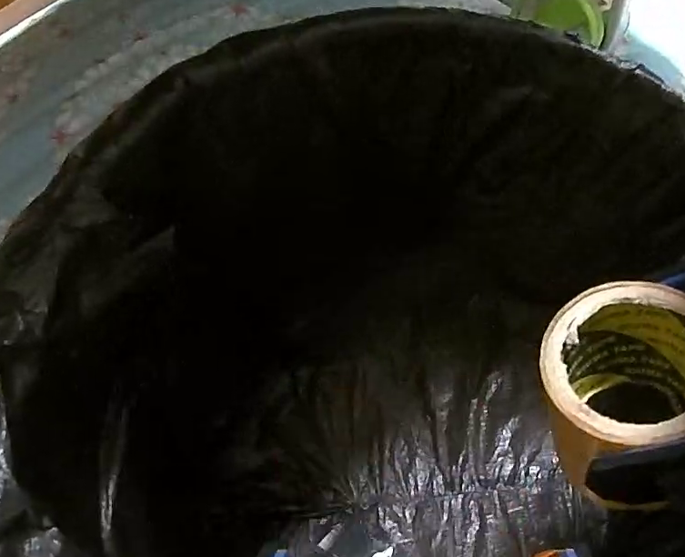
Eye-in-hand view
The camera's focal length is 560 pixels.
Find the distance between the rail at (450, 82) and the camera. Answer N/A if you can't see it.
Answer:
N/A
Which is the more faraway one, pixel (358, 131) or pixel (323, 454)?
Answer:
Pixel (323, 454)
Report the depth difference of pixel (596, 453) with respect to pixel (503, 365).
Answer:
-15.0cm
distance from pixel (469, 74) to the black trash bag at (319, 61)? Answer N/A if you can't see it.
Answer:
4.5cm
